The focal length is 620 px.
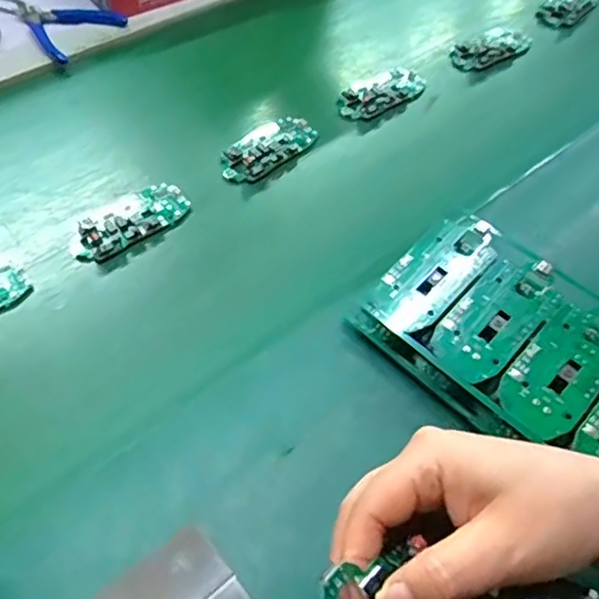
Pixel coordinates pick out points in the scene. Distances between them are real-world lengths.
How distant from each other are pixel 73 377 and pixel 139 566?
0.444 feet

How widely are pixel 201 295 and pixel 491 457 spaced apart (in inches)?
10.49

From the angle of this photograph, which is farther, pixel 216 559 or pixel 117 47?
pixel 117 47

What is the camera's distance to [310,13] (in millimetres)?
874

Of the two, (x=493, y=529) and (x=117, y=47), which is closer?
(x=493, y=529)

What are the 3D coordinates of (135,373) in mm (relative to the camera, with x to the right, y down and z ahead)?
(-112, 50, 422)

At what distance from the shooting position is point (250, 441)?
1.271 feet

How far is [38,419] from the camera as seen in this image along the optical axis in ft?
1.304

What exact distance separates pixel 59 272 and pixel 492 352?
12.21 inches

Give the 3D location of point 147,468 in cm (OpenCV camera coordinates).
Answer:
(-9.1, 9.9, 37.4)

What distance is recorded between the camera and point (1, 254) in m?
0.463

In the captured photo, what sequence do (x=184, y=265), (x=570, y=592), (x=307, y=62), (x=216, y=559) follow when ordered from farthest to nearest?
(x=307, y=62), (x=184, y=265), (x=216, y=559), (x=570, y=592)

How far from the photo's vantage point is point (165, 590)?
12.97 inches

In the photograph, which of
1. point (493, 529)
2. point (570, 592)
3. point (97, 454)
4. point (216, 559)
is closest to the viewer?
point (493, 529)

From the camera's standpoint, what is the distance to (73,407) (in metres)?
0.406

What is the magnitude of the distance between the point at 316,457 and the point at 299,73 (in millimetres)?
756

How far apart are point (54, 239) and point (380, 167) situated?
0.315 meters

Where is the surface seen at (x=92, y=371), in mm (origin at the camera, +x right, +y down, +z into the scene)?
(-141, 49, 420)

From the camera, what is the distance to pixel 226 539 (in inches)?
13.63

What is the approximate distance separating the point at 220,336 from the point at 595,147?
1.278 ft

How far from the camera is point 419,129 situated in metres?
0.618

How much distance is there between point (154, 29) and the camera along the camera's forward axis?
2.261ft

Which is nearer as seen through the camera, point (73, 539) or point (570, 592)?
point (570, 592)
